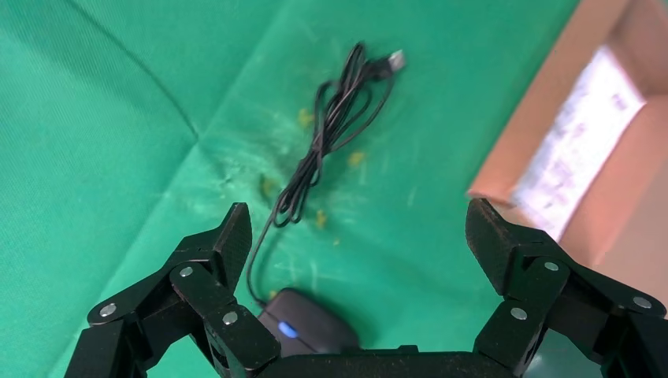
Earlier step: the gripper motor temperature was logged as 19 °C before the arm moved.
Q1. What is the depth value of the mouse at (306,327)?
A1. Approximately 11.5 in.

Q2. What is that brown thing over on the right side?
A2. An open cardboard box.

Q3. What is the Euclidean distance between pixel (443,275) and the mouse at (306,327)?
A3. Approximately 6.2 in.

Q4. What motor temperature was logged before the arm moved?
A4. 19 °C.

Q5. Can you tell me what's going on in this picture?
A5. A black robotic gripper is held open over a green cloth, with a wired computer mouse below it and an open cardboard box to the right.

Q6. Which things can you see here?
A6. A black gripper, a computer mouse with a bundled USB cable, a cardboard box with a patterned white panel inside, and a green cloth.

